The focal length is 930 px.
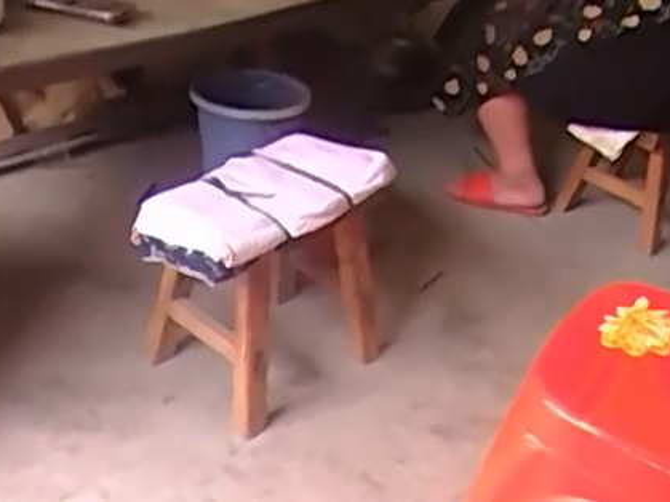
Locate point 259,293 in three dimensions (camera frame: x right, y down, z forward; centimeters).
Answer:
(-11.8, 6.7, 146.9)

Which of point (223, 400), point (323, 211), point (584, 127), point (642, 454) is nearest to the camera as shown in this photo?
point (642, 454)

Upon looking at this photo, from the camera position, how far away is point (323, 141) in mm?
1596

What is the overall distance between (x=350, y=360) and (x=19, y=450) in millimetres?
552

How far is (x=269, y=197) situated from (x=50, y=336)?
514mm

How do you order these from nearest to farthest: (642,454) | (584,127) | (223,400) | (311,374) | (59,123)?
(642,454) → (223,400) → (311,374) → (584,127) → (59,123)

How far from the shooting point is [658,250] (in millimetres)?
1998

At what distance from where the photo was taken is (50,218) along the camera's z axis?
2148mm

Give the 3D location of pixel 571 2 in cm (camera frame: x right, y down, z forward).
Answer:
(55.8, -58.7, 216.3)

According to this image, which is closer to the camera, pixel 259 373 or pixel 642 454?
pixel 642 454

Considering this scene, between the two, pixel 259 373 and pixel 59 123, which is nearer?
pixel 259 373

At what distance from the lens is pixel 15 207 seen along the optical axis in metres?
2.182

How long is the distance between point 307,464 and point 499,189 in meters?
1.101

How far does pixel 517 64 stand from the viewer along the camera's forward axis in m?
2.099

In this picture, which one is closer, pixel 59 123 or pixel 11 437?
pixel 11 437

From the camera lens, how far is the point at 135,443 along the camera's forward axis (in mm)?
1428

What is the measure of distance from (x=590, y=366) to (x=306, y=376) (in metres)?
0.840

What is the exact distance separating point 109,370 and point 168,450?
0.224 m

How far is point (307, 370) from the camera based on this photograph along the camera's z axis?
1.742m

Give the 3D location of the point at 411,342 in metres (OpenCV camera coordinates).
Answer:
(0.142, 0.170, 1.714)

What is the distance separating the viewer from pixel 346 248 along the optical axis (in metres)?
1.538

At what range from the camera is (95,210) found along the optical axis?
211.5 centimetres
